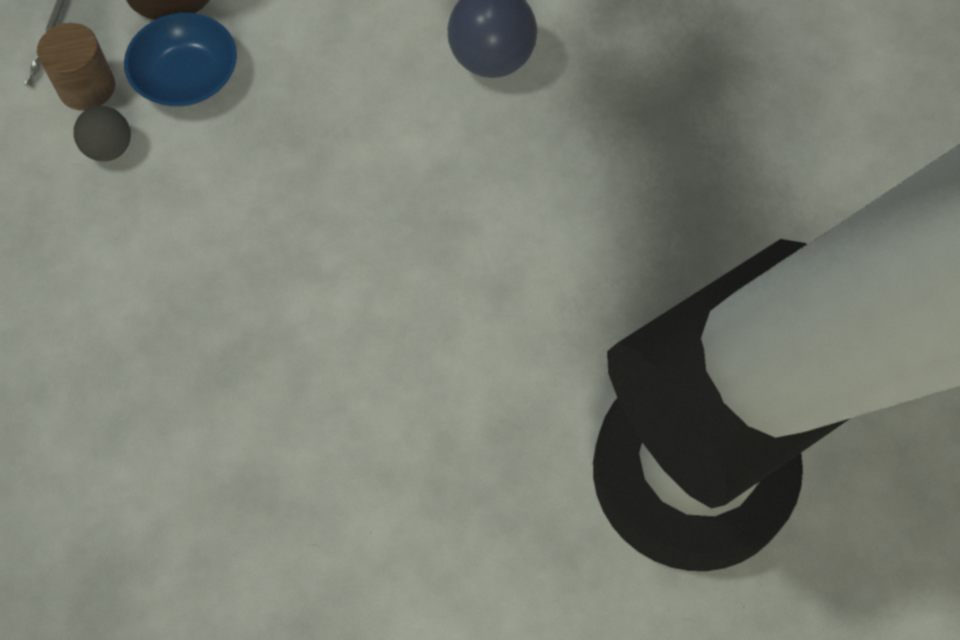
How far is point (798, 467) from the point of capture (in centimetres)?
77.2

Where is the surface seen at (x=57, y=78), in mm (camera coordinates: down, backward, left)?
(-174, -884, 304)

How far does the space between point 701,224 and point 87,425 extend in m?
0.447

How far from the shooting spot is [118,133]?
0.876m

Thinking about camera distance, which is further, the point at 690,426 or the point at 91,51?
the point at 91,51

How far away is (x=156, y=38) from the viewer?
93.3cm

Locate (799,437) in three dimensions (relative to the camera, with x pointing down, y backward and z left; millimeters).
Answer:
(58, -608, -158)

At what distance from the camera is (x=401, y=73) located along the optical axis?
93.5 cm

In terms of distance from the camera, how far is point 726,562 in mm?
759

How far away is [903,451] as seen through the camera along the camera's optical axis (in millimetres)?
813

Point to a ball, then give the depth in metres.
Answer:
[492,35], 0.878 metres

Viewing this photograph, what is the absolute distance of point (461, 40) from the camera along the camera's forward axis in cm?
88.8

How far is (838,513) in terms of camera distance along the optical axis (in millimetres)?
795

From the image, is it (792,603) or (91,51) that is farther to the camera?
(91,51)

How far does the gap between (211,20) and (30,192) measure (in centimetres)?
18.5

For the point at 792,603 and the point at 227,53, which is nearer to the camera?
the point at 792,603

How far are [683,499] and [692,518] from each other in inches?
0.97

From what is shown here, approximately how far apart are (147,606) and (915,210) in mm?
555
